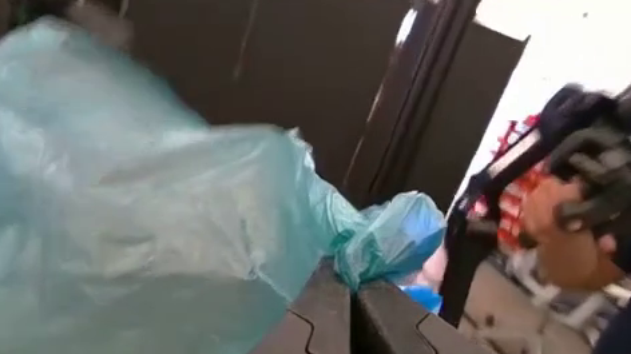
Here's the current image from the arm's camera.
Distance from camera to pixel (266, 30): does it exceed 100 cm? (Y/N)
Y

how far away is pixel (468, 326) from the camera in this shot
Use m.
2.799

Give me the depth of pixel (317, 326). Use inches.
2.7

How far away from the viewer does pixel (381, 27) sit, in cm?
245.8

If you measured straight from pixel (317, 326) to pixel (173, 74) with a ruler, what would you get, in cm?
239.3

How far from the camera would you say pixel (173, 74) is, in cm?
227.3

